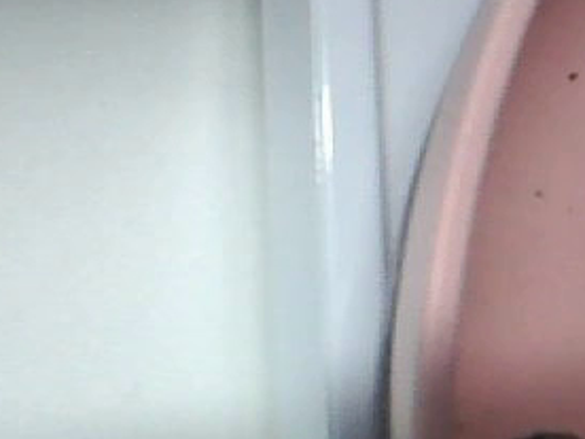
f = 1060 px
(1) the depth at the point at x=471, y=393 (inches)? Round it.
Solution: 5 in
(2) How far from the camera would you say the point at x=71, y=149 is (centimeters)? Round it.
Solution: 17 cm
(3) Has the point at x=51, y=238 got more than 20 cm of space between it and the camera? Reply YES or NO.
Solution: NO
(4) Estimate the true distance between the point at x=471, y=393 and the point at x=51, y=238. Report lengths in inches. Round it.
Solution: 3 in
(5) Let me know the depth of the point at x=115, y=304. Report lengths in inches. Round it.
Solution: 7 in
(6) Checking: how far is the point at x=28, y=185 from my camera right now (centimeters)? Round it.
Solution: 16 cm
